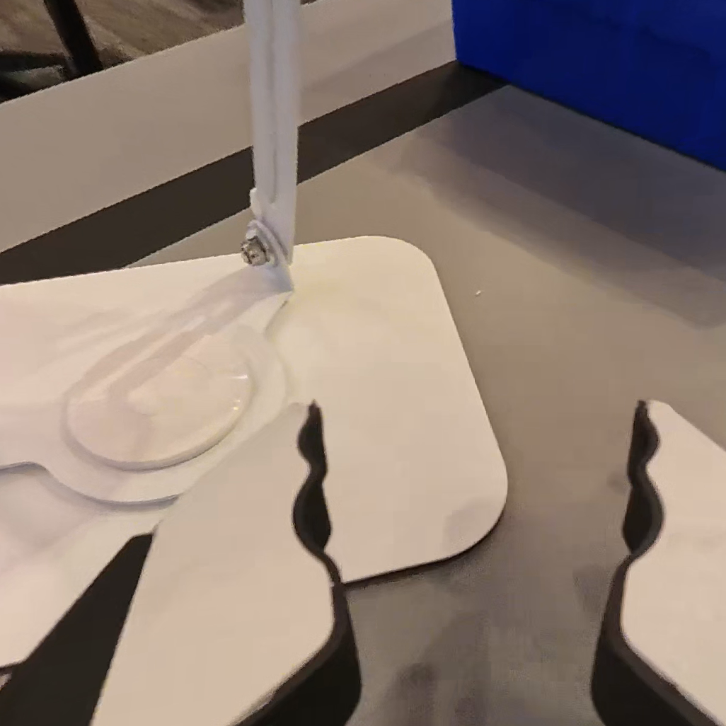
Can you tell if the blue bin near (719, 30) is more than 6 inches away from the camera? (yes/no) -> Yes
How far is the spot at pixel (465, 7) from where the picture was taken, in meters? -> 0.377 meters
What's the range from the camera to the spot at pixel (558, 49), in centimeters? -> 34.4 centimeters
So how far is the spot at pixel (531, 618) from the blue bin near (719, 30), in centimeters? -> 28.5 centimeters
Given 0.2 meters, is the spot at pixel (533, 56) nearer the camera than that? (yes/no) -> No
